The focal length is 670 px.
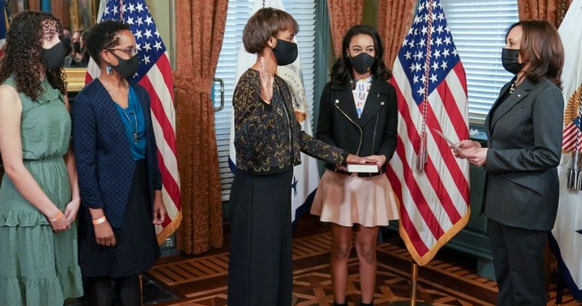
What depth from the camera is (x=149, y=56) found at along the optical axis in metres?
3.73

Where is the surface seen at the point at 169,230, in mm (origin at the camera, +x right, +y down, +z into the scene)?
(-692, 441, 3801)

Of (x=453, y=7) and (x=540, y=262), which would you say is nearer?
(x=540, y=262)

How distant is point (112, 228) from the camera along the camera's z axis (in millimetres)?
2888

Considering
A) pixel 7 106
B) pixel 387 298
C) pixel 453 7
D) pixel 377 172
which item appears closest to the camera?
pixel 7 106

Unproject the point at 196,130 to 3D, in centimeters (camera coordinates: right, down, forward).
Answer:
(-67, -16, 476)

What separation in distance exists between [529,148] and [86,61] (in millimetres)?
2858

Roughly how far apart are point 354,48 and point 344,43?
0.11m

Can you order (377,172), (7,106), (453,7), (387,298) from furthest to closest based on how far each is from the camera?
1. (453,7)
2. (387,298)
3. (377,172)
4. (7,106)

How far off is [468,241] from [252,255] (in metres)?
2.44

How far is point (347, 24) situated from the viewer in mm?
5386

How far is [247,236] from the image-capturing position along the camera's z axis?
2.73 m

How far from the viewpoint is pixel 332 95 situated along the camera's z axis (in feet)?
11.3

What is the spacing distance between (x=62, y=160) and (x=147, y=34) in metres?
1.21

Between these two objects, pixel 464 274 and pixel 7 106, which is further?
pixel 464 274

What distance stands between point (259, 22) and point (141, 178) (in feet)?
2.94

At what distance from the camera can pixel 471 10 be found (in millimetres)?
4871

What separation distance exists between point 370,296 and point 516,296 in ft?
2.66

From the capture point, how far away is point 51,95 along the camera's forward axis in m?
2.64

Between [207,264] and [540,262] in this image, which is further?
[207,264]

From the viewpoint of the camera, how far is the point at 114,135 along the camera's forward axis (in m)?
2.83

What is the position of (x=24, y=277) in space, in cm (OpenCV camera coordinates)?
(-104, 49, 259)

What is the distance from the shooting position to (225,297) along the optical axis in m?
4.08
